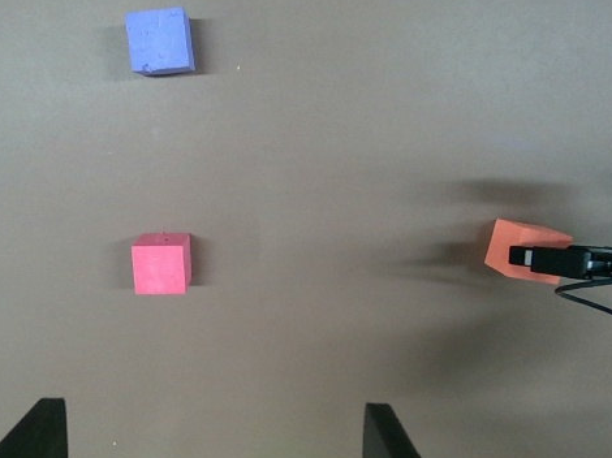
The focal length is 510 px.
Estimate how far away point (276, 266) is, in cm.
64.3
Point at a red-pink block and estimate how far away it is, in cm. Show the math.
Location: (160, 255)
Opposite edges: (133, 263), (190, 263)
Span in pixels = 190 − 133 = 57 px
Actual span ≈ 6.6 cm
Distance from the camera = focal length × actual span ÷ span in pixels = 510 × 6.6 ÷ 57 = 59.1 cm
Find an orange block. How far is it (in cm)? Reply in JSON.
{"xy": [508, 234], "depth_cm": 59.5}
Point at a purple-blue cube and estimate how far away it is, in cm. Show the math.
Location: (158, 33)
Opposite edges: (129, 46), (190, 38)
Span in pixels = √((190 − 129)² + (46 − 38)²) = 62 px
Actual span ≈ 6.4 cm
Distance from the camera = focal length × actual span ÷ span in pixels = 510 × 6.4 ÷ 62 = 52.6 cm
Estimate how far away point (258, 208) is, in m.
0.625
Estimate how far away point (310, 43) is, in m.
0.578
